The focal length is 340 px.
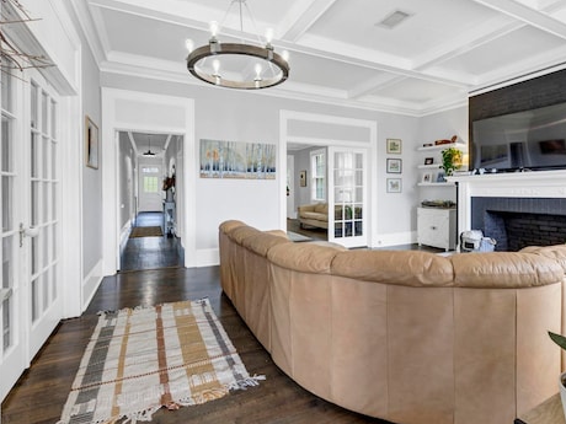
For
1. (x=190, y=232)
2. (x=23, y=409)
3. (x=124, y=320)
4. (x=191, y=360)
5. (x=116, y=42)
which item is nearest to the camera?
(x=23, y=409)

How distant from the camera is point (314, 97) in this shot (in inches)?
226

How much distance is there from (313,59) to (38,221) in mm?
3620

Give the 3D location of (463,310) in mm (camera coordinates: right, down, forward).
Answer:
(797, 431, 1462)

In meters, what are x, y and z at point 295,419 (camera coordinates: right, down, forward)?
(0.07, 1.03, 1.73)

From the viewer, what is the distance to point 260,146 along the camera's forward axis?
5460 mm

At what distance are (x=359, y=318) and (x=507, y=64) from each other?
15.7ft

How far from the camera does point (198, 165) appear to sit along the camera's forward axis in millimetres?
5089

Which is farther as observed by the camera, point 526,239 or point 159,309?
point 526,239

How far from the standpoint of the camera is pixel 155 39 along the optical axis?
158 inches

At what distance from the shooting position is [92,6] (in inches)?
127

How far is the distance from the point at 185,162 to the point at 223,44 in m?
2.68

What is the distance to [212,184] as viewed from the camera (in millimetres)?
5198

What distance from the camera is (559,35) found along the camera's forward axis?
3.30 meters

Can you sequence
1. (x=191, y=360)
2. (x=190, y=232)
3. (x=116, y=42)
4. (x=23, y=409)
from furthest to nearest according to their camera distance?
(x=190, y=232) > (x=116, y=42) > (x=191, y=360) > (x=23, y=409)

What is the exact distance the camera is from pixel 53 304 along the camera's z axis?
2.88 m

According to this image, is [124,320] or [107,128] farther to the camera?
[107,128]

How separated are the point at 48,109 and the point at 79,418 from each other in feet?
7.29

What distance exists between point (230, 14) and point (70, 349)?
326cm

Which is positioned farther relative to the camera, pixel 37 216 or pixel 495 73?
pixel 495 73

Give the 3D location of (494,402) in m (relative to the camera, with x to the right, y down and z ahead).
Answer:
(0.95, 0.85, 1.51)

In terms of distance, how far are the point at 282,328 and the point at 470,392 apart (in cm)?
101

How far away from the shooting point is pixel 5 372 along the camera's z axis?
1.99 meters
